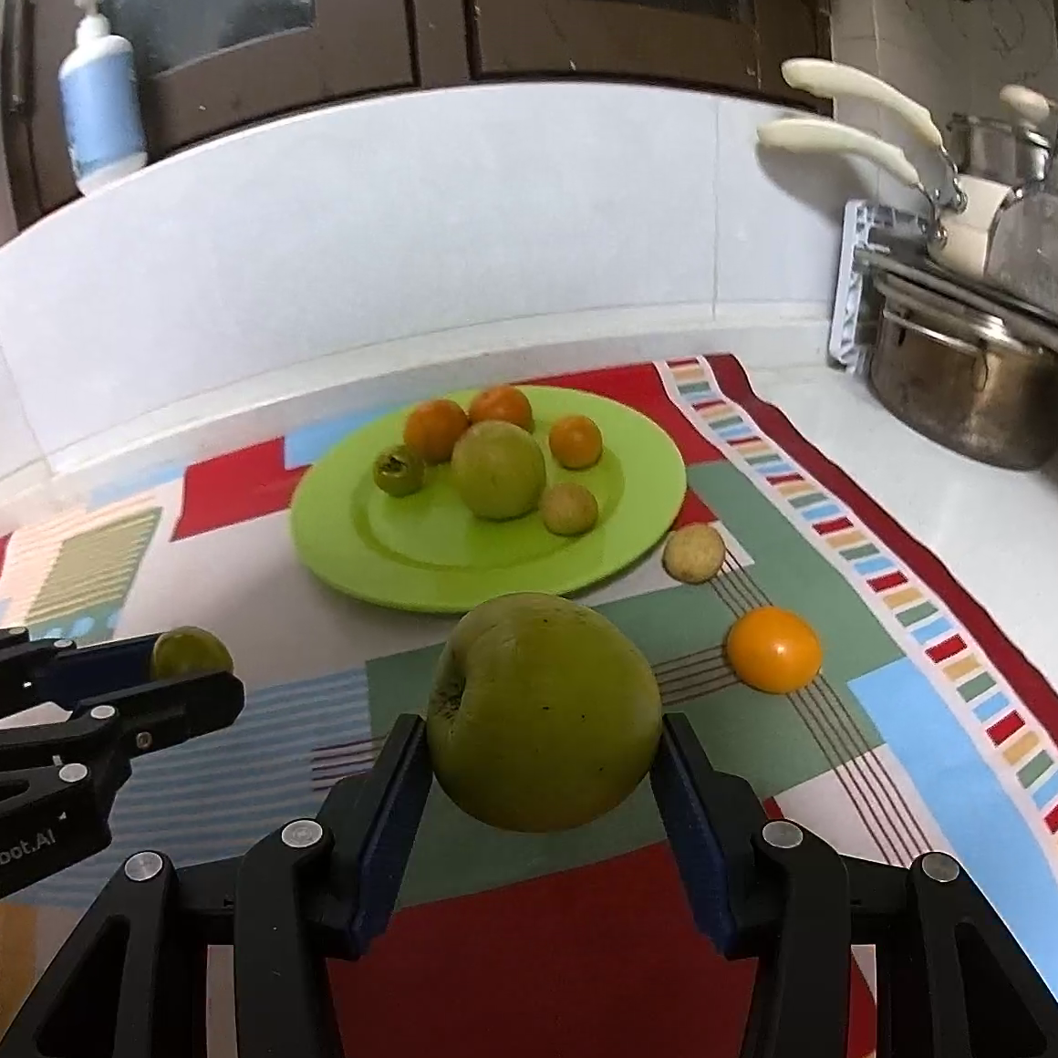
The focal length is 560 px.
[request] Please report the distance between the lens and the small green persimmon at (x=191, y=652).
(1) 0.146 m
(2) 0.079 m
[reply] 1
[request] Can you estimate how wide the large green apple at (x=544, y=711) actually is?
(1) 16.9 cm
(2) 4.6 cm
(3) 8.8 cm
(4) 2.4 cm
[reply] 2
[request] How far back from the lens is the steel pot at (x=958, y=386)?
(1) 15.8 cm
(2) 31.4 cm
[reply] 2
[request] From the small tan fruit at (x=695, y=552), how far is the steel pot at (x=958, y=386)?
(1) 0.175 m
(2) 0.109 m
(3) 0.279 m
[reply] 3
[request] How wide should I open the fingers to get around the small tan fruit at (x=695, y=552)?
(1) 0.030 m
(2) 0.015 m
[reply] 1
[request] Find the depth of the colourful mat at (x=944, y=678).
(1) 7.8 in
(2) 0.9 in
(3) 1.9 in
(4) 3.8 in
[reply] 1
